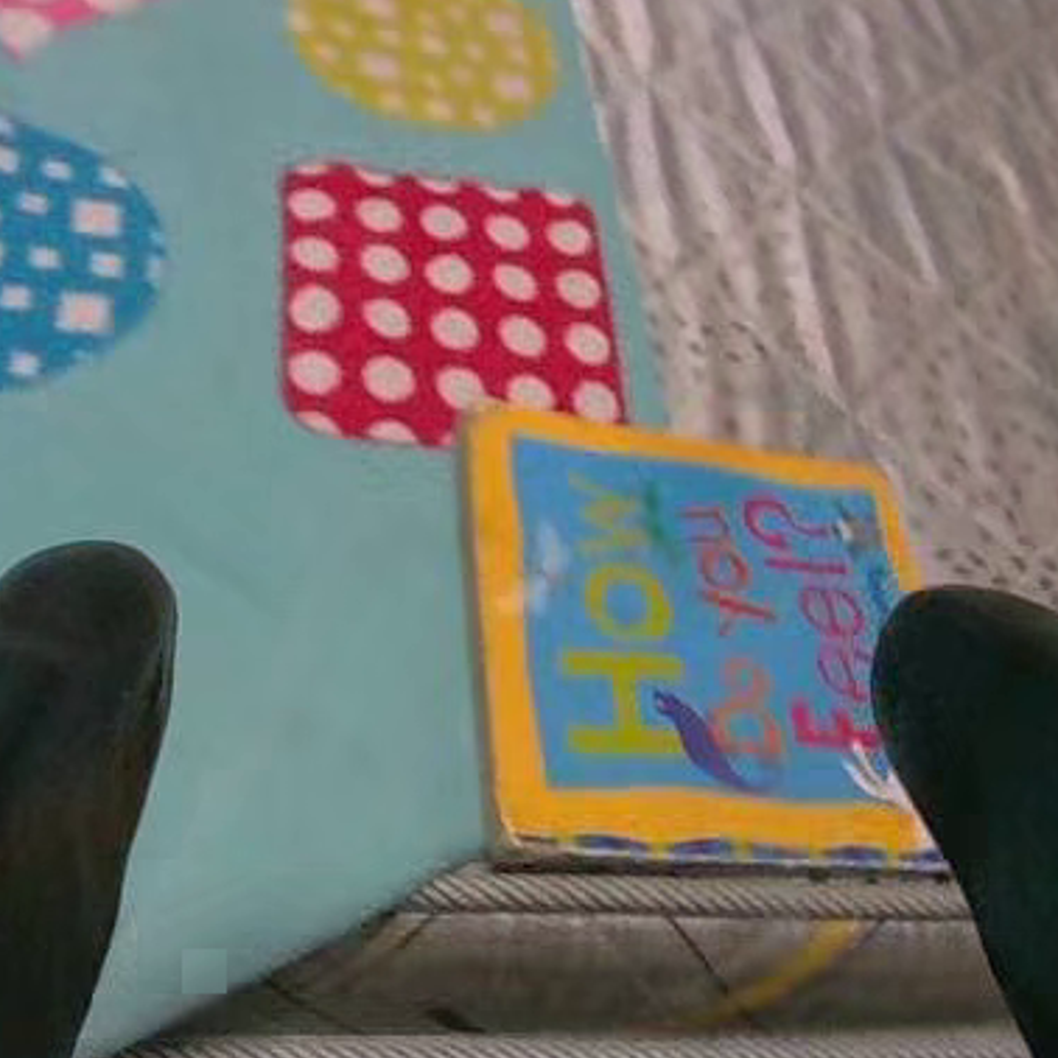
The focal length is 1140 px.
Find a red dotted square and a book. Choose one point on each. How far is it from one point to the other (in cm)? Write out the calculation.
Red dotted square: at (440, 300), depth ≈ 45.8 cm
Book: at (684, 594), depth ≈ 40.7 cm
Offset in the image plane ≈ 14.5 cm
Depth offset = 45.8 - 40.7 = 5.1 cm
Total distance = √(offset in the image plane² + depth offset²) = √(14.5² + 5.1²) = 15.4 cm
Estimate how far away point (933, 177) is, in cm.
60.6
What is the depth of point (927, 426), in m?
0.50
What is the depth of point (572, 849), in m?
0.34
